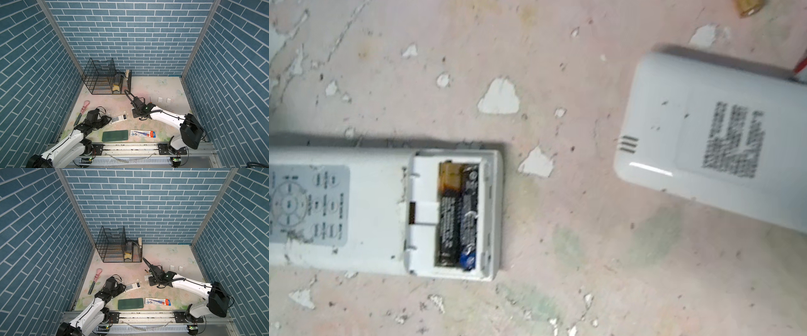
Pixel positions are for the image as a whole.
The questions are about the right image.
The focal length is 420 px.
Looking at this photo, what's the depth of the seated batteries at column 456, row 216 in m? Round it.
0.21 meters
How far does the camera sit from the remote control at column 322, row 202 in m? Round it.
0.23 meters
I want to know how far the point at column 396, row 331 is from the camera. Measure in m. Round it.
0.23 meters
